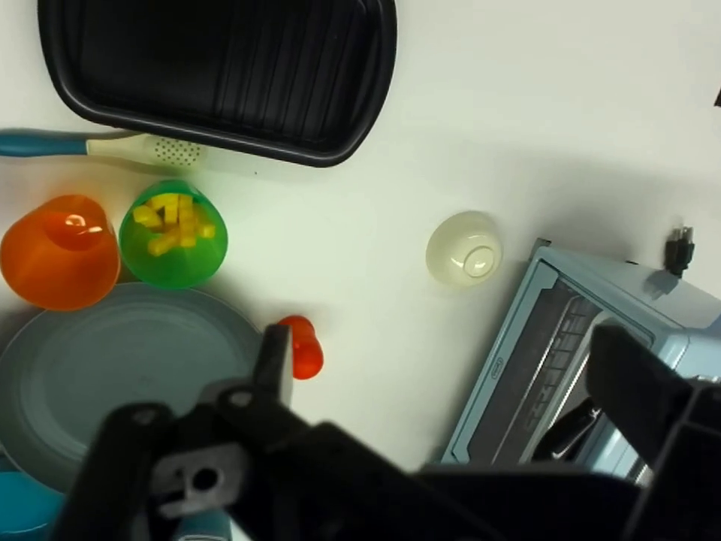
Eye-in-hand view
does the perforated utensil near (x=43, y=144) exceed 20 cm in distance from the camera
Yes.
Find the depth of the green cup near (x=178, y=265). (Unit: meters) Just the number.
0.44
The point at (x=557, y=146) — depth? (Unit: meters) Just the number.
0.56
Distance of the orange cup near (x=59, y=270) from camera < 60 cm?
Yes.
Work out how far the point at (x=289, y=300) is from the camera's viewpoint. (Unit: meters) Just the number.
0.54
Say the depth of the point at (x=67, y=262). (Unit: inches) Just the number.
17
